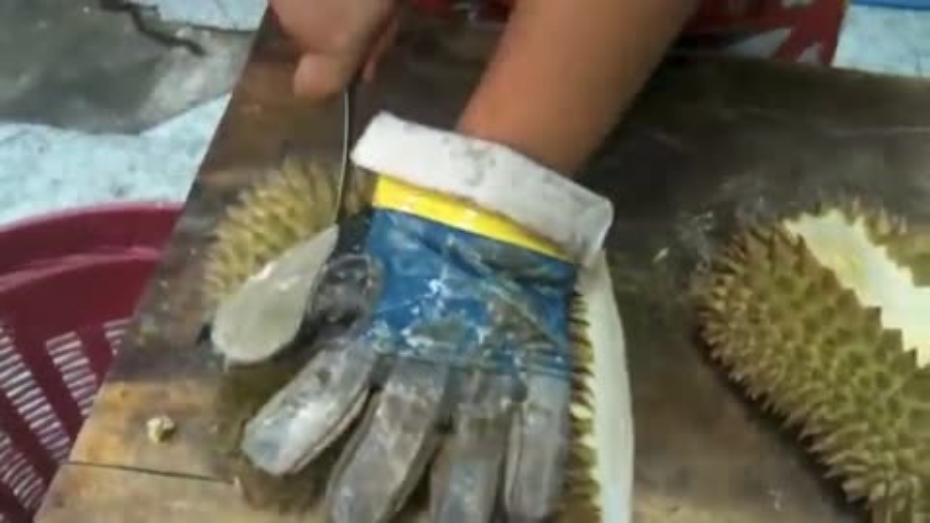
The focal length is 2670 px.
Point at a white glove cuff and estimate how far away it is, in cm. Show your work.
Position in the image: (489, 181)
Endpoints: (365, 132), (609, 227)
Size in the image = sqrt((609 - 365)^2 + (227 - 132)^2) = 262 px
Actual size: about 14.0 cm
Distance = focal length * actual size / size in the image = 2670 * 14.0 / 262 = 142.7 cm
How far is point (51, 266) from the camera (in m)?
1.808
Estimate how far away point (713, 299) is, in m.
1.483
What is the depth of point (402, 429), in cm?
137.0
